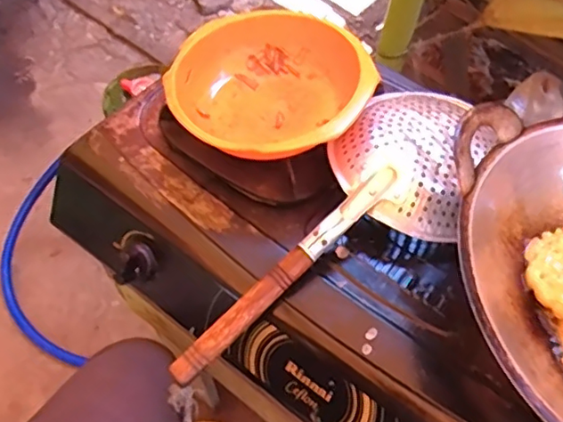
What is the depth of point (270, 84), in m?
0.564
